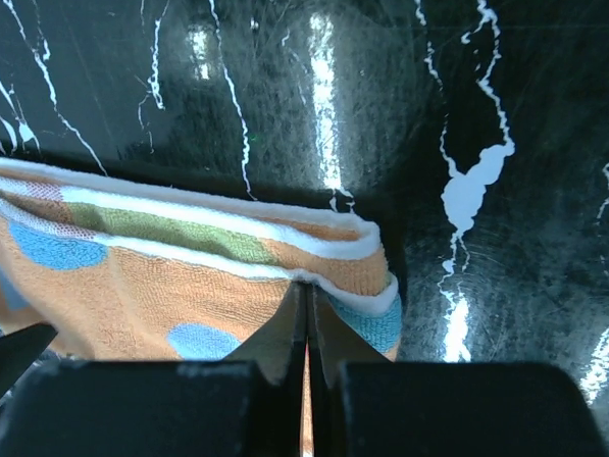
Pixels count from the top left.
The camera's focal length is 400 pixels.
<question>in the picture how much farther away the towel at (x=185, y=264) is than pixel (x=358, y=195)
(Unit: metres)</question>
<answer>Depth difference is 0.031m.</answer>
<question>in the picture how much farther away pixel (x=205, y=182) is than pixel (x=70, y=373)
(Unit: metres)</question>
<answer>Depth difference is 0.110m.</answer>
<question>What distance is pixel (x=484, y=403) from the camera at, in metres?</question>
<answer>Around 0.031m.</answer>
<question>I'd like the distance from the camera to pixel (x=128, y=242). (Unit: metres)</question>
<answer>Roughly 0.157m from the viewpoint.</answer>
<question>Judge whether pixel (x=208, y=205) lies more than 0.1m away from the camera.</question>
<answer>yes</answer>
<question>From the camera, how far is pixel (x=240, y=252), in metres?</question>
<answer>Depth: 0.141m.</answer>
